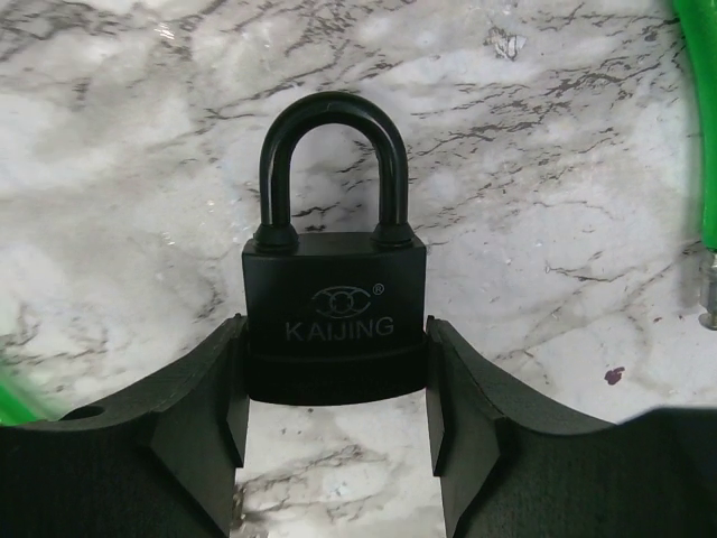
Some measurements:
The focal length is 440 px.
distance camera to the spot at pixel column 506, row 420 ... 2.6 inches
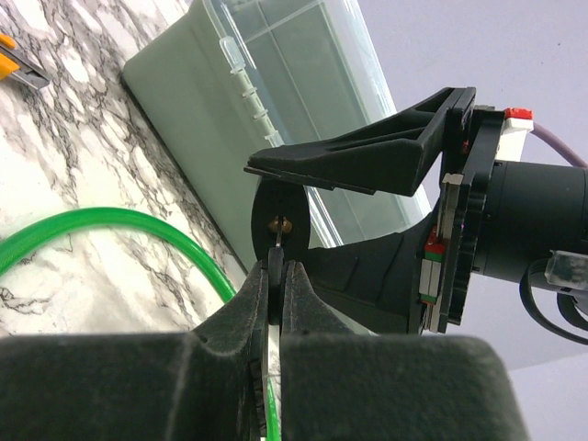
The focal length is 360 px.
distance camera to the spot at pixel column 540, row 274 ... 5.9 inches
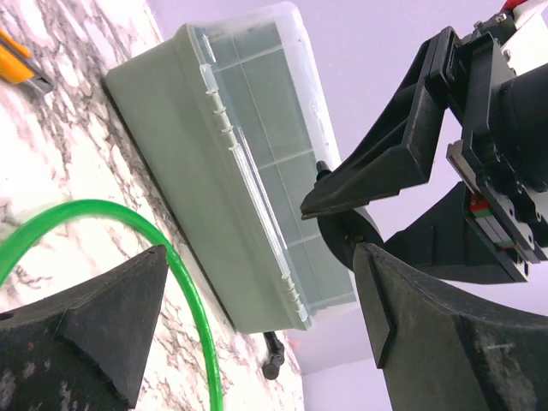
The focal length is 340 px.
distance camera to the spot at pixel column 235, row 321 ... 19.6 inches
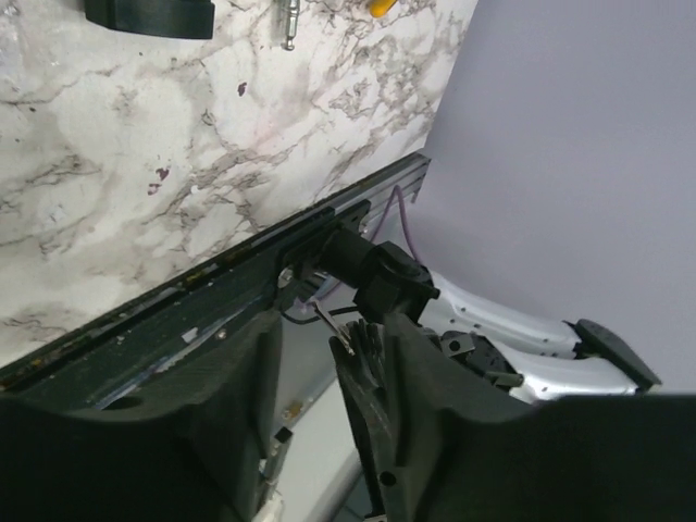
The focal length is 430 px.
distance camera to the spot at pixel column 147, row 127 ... 9.5 inches
